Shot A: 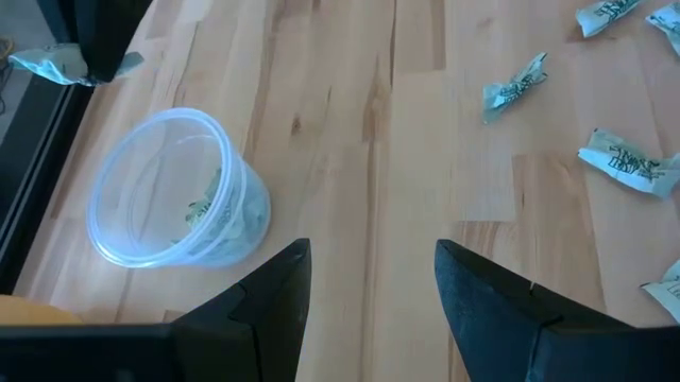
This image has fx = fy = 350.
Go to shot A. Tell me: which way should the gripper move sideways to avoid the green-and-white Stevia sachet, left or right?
left

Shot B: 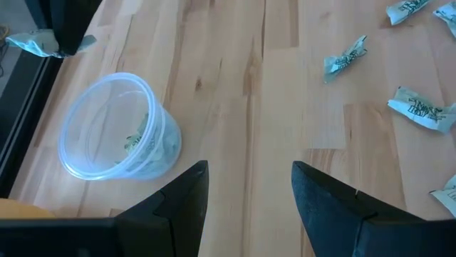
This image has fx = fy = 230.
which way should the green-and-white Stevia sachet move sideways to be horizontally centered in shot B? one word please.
left

